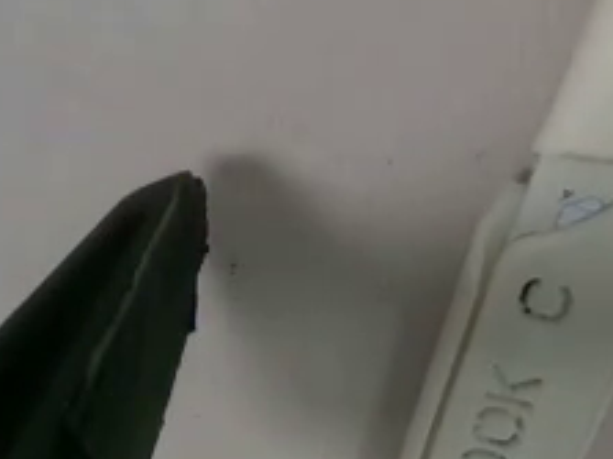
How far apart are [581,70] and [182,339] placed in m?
0.07

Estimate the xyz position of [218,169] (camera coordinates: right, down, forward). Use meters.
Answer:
(-0.013, -0.009, 0.145)

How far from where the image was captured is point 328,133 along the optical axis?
5.58 inches

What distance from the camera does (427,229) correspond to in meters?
0.14

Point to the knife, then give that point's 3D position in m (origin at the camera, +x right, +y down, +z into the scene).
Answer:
(578,325), at (0.042, 0.015, 0.134)

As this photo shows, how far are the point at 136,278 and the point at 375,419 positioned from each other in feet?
0.20

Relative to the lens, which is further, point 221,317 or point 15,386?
point 221,317

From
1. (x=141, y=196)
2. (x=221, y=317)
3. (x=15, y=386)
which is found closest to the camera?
(x=15, y=386)

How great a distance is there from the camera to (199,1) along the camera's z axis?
14.1 cm

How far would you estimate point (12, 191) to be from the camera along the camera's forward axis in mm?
151

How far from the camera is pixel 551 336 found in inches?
5.31

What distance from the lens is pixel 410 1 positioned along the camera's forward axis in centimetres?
13.6

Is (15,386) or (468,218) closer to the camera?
(15,386)

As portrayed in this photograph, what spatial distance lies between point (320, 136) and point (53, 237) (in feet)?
0.15

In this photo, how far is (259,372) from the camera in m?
0.15

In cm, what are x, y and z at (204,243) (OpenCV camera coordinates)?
(-1.4, 0.2, 13.3)

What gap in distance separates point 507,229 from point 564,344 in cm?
2.0

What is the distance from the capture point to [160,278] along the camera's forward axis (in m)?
0.11
